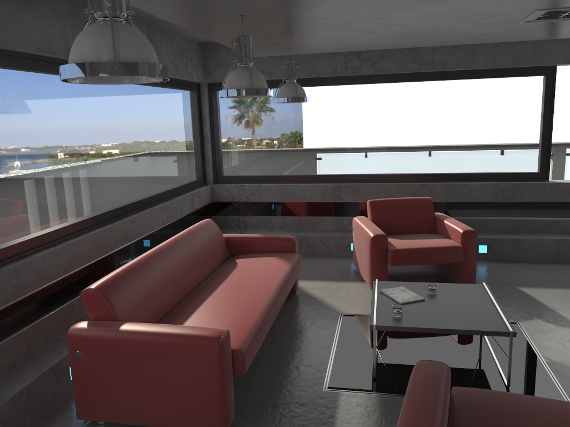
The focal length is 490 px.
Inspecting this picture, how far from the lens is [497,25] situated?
4.25m

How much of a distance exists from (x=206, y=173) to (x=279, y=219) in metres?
1.29

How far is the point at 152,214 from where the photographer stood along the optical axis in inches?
218

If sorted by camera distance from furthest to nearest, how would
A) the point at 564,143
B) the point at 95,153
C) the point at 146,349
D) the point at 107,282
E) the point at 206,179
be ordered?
the point at 564,143
the point at 206,179
the point at 95,153
the point at 107,282
the point at 146,349

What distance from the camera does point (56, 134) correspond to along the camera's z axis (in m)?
4.14

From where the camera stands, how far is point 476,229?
6.78m

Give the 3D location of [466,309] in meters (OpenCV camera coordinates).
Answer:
(1.40, 0.74, 3.81)

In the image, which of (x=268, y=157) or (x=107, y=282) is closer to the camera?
(x=107, y=282)

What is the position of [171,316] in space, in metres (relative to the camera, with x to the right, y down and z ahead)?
(-0.85, 0.78, 3.71)

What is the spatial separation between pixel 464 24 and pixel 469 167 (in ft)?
9.86

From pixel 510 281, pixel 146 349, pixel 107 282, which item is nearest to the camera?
pixel 146 349

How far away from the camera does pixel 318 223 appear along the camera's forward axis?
720cm

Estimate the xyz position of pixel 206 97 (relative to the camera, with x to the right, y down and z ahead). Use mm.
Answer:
(-1140, -1701, 7198)

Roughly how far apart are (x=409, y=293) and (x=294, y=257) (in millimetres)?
1342

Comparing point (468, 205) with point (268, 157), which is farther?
point (268, 157)

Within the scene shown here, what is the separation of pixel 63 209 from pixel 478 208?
204 inches

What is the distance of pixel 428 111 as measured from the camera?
6.78m

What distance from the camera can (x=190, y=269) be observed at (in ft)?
14.3

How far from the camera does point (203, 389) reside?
9.69 feet

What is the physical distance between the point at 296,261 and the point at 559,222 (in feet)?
12.8

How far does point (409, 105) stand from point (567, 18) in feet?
9.35

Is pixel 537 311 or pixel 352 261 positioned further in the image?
pixel 352 261

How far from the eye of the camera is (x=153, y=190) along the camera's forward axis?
589 centimetres
